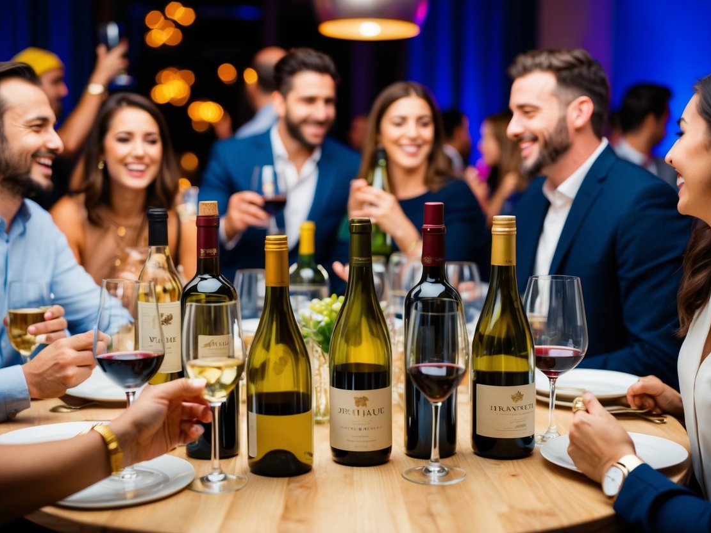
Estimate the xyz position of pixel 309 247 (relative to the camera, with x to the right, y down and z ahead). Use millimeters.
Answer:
(-134, -56, 2305)

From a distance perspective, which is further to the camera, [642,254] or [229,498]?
[642,254]

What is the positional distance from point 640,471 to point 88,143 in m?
2.58

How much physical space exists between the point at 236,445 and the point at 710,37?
5.89m

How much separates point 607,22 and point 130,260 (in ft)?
18.8

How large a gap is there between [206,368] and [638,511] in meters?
0.66

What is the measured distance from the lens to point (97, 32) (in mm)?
6652

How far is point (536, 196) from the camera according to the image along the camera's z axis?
2807mm

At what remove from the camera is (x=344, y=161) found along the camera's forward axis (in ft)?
12.8

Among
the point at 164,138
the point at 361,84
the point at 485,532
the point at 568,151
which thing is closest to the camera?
the point at 485,532

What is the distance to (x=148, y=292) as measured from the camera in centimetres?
126

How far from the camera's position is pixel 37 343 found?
5.88 ft

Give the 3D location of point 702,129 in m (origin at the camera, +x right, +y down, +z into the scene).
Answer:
(0.62, -0.24, 1.38)

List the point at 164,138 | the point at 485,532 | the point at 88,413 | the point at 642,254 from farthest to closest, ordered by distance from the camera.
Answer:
the point at 164,138 > the point at 642,254 > the point at 88,413 > the point at 485,532

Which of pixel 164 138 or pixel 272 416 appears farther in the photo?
pixel 164 138

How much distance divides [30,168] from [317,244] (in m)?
1.66

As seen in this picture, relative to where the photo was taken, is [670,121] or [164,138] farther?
[670,121]

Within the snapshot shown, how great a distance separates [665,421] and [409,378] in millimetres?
603

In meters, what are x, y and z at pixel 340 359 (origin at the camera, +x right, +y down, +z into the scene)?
(-0.03, 0.16, 1.38)

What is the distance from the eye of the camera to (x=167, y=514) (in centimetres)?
112

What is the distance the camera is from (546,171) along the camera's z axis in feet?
8.85

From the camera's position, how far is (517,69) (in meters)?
2.78

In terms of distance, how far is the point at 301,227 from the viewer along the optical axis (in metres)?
2.28
